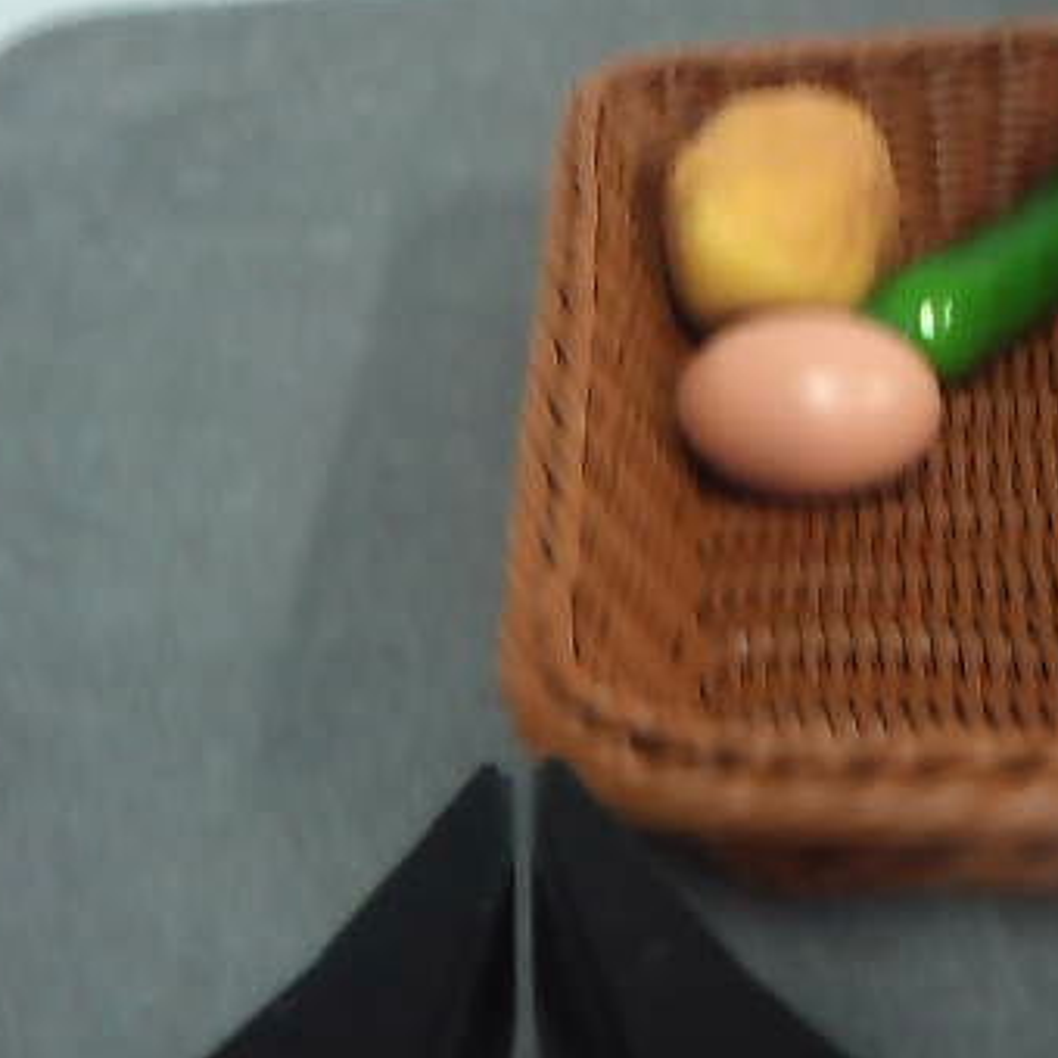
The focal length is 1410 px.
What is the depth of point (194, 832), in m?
0.285
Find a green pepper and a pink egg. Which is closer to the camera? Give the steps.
Green pepper: at (969, 300), depth ≈ 34.8 cm
Pink egg: at (801, 399), depth ≈ 30.9 cm
Compare the depths: 30.9 < 34.8
Answer: pink egg
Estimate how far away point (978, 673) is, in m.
0.289
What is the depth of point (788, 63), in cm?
42.1
